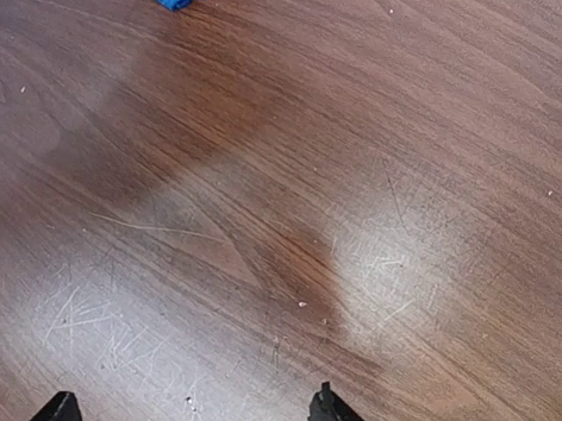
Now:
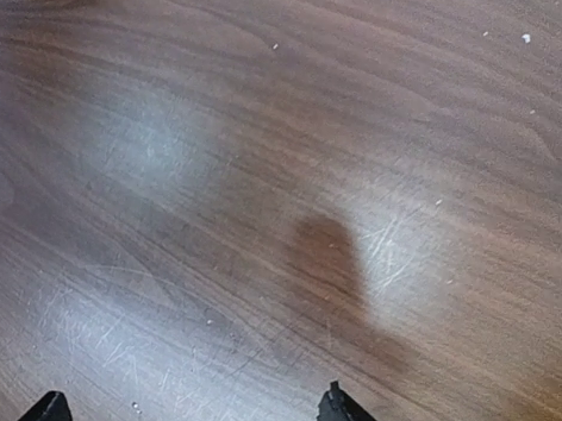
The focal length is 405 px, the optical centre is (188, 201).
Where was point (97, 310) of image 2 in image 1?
[154, 282]
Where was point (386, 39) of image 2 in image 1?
[502, 25]
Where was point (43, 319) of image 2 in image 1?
[79, 288]
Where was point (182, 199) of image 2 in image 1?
[281, 158]
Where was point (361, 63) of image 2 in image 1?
[479, 43]
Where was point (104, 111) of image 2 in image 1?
[187, 52]
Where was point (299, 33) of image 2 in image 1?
[416, 3]
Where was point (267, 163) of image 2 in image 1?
[382, 129]
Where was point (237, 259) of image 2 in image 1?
[342, 233]
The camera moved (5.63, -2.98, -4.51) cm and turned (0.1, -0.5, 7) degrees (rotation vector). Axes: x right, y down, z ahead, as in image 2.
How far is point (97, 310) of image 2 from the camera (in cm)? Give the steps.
Same point in image 1: (154, 282)
Lens distortion: too large to triangulate
Estimated depth ≈ 29.2 cm
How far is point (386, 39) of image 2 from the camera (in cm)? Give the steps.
Same point in image 1: (502, 25)
Lens distortion: too large to triangulate
Estimated depth ≈ 23.0 cm
